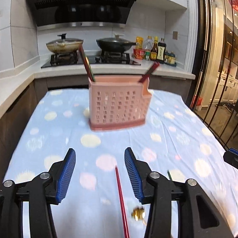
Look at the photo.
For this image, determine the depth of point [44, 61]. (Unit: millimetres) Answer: 985 mm.
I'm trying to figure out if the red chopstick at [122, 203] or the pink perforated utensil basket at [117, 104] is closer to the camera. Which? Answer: The red chopstick.
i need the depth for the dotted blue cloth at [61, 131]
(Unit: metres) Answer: 0.351 m.
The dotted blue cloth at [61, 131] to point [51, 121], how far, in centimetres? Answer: 6.6 cm.
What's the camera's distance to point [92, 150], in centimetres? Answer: 31.6 cm.
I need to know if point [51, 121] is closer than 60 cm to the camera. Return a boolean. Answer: True
